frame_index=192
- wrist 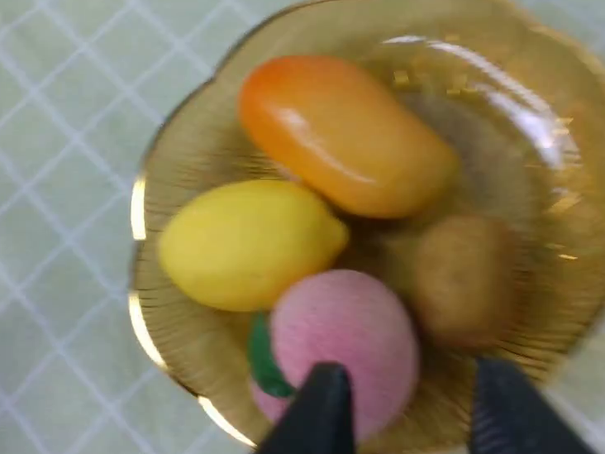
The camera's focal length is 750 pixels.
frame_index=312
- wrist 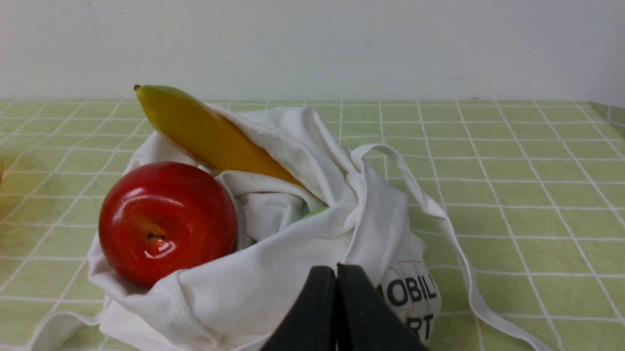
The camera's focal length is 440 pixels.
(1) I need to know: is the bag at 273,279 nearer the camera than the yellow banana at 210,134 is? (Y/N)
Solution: Y
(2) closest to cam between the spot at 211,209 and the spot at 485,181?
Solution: the spot at 211,209
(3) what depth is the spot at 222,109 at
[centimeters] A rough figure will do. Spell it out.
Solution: twenty-nine centimetres
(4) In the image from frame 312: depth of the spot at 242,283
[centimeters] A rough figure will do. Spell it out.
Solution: twenty-three centimetres
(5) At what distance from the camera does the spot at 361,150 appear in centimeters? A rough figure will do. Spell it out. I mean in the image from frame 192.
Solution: thirty-one centimetres
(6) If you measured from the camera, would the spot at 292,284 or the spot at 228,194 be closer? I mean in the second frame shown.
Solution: the spot at 292,284
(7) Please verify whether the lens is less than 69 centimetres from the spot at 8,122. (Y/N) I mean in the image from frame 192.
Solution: Y
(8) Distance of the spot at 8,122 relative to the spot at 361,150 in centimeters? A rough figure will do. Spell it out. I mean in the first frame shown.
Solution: twenty-two centimetres
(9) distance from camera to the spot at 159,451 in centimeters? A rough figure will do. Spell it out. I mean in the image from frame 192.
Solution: thirty-five centimetres
